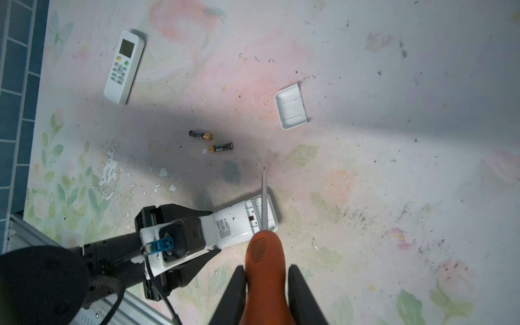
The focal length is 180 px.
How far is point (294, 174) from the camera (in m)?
0.270
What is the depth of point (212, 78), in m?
0.318
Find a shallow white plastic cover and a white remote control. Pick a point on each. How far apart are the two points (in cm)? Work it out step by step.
Shallow white plastic cover: pixel (288, 97), depth ≈ 27.1 cm
White remote control: pixel (130, 45), depth ≈ 36.0 cm
Gap across the image ≈ 32.4 cm
Depth gap = 36.0 - 27.1 = 8.9 cm
Total distance = √(gap across the image² + depth gap²) = √(32.4² + 8.9²) = 33.6 cm
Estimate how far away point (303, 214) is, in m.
0.266
